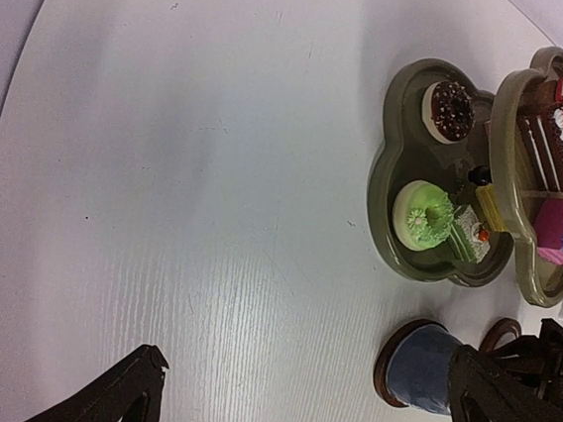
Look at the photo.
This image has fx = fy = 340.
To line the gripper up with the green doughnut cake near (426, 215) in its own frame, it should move 11.8 centimetres right and 6.8 centimetres down.
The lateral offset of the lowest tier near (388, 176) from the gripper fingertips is 7.5 centimetres right.
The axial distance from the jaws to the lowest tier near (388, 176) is 22.6 centimetres.
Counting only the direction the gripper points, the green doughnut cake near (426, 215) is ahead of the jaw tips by 22.2 centimetres.
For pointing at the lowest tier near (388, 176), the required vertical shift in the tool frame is down.
